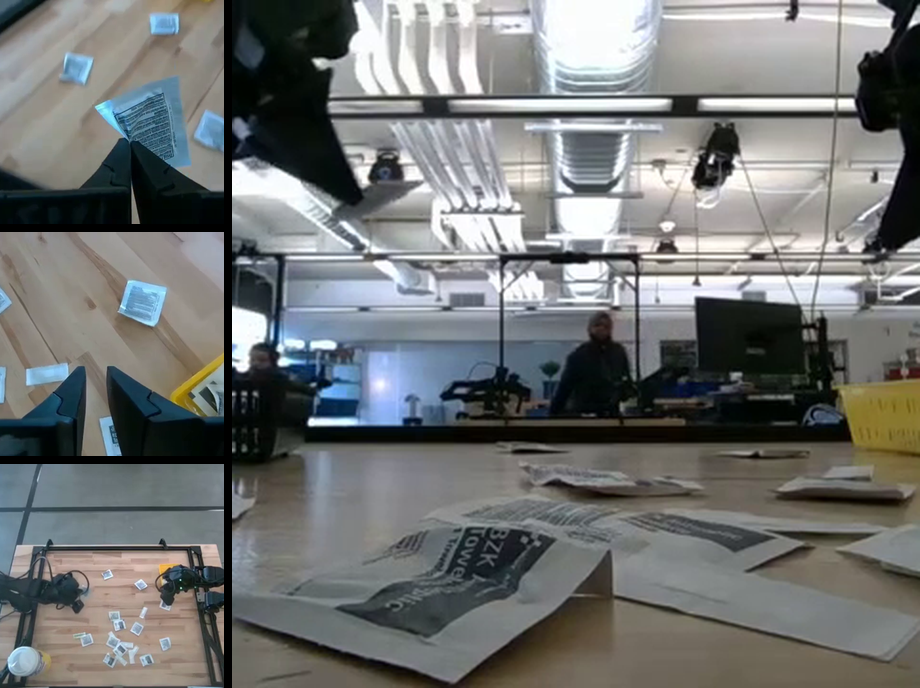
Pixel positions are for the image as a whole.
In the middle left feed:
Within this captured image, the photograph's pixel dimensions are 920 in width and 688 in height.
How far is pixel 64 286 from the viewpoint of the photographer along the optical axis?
28.9cm

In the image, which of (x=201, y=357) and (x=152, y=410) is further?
(x=201, y=357)

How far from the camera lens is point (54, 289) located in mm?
289

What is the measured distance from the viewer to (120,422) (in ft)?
0.286

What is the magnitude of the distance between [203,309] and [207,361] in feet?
0.209

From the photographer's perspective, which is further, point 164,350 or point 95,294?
point 95,294

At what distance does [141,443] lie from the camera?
6.8 cm

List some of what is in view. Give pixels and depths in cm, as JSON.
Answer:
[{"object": "single packet", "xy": [142, 302], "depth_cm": 27.1}]

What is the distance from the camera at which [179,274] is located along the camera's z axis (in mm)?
277

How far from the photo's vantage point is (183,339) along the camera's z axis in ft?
0.847

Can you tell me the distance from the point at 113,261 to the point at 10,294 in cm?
16.4

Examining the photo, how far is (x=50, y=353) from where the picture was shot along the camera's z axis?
0.268 meters

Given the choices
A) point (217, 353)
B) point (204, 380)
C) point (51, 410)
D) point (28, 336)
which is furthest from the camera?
point (28, 336)

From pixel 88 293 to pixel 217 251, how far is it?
0.172m

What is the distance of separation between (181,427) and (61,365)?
0.757 feet

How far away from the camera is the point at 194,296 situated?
269 mm

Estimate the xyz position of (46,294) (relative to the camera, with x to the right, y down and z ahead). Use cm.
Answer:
(-9.7, -7.3, 28.9)

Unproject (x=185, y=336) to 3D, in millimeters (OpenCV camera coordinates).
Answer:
(87, -9, 259)
